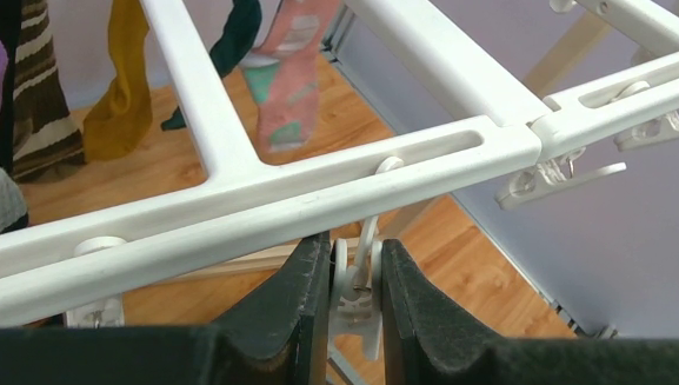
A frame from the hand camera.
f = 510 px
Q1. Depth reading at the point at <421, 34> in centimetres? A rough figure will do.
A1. Roughly 18cm.

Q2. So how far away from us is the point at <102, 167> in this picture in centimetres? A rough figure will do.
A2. Looks like 65cm.

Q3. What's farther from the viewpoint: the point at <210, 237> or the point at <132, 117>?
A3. The point at <132, 117> is deeper.

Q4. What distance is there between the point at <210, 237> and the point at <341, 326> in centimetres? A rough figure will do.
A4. Roughly 5cm in a straight line.

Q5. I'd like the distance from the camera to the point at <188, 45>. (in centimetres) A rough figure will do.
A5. Maybe 17cm.

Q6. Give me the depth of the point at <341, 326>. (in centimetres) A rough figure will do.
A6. 14cm or so.

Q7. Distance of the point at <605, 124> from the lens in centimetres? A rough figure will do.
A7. Roughly 16cm from the viewpoint.

